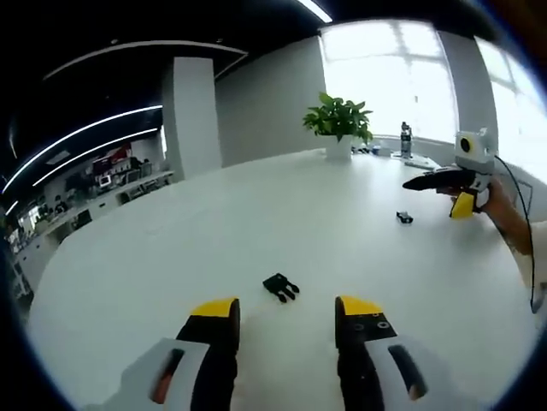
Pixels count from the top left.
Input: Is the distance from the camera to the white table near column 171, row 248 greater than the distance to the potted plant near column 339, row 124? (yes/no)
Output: No.
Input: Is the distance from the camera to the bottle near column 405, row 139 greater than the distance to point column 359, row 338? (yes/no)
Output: Yes.
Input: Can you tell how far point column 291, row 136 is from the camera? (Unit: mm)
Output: 2611 millimetres.
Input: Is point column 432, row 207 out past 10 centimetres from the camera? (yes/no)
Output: Yes.
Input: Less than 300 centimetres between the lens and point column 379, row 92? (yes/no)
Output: Yes.
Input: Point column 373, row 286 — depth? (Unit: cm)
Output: 13.7 centimetres.
